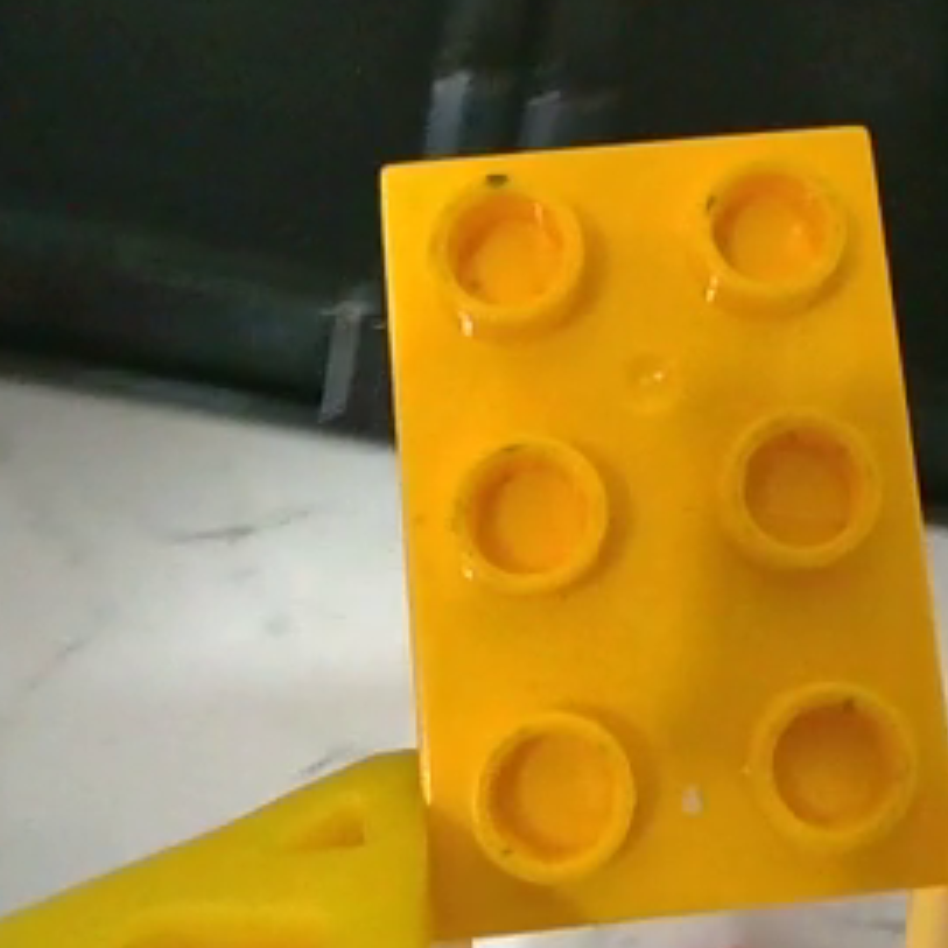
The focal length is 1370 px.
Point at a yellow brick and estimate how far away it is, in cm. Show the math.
Pixel: (669, 592)
Endpoints: (633, 148), (699, 908)
Apparent size = √((699 − 633)² + (908 − 148)²) = 763 px
Actual size ≈ 4.7 cm
Distance = focal length × actual size / apparent size = 1370 × 4.7 / 763 = 8.4 cm
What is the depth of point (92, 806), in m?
0.209
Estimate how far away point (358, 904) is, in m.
0.072
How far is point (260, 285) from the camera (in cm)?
17.6
